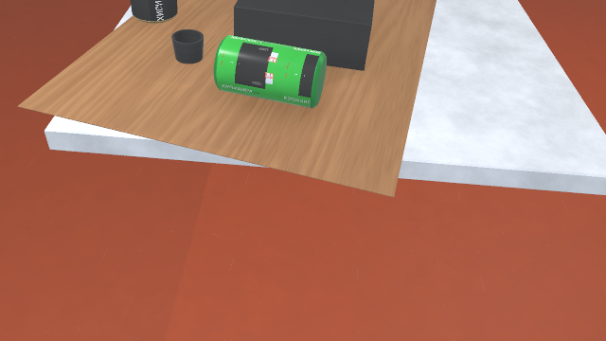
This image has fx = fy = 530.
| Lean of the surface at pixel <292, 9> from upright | 88° |
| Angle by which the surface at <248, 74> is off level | 72° |
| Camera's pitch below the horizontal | 41° |
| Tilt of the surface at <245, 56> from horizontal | 38° |
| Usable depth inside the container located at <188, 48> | 0.028 metres |
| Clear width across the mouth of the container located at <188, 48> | 0.036 metres |
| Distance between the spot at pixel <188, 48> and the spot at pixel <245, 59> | 0.115 metres |
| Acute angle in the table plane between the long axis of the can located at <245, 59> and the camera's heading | 80° |
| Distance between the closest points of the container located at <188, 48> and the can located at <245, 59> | 0.049 metres |
